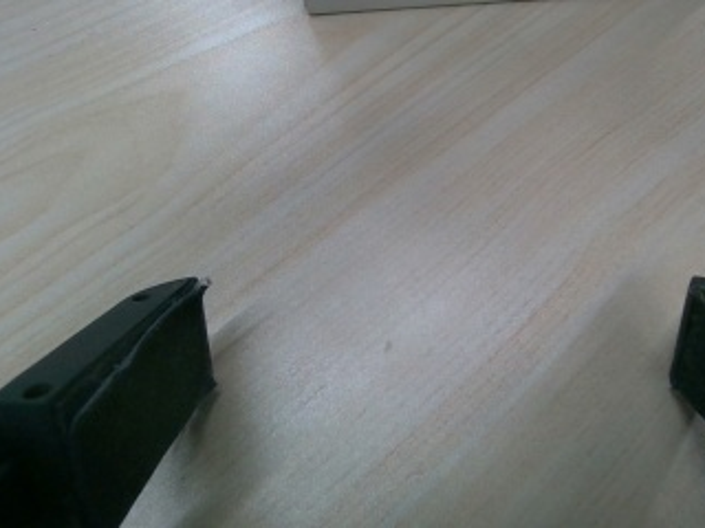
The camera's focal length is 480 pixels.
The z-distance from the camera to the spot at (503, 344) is 10.0 cm.
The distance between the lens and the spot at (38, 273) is 11.6 cm.
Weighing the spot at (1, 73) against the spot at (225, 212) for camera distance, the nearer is the spot at (225, 212).
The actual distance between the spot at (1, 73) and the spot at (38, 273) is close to 7.1 cm.
